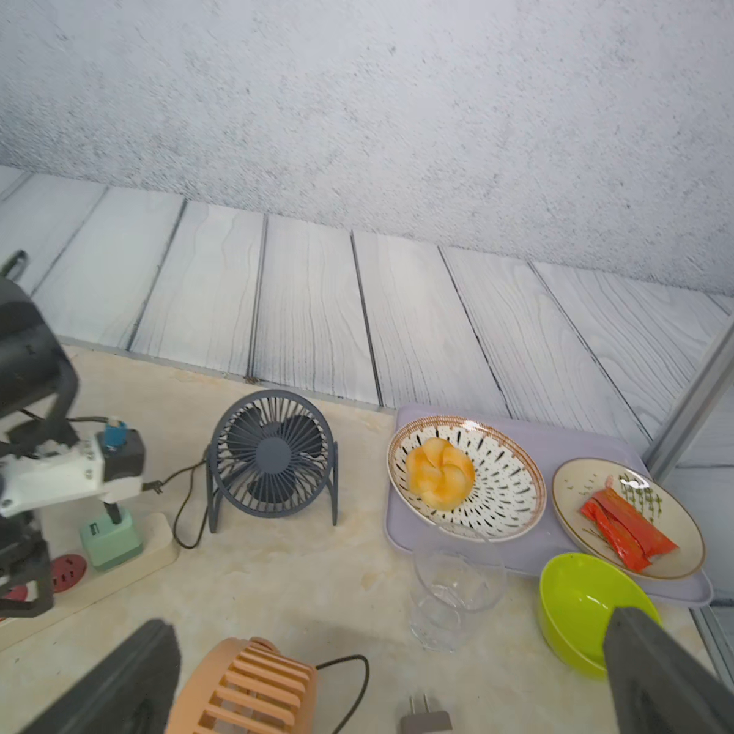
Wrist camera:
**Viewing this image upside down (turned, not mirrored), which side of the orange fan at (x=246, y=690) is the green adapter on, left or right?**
right

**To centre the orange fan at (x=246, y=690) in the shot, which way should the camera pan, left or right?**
left

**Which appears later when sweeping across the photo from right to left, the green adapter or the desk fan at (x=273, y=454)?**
the green adapter

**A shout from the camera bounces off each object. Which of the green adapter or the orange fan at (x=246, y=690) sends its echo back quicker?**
the orange fan

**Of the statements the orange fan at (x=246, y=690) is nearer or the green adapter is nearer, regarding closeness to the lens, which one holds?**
the orange fan is nearer

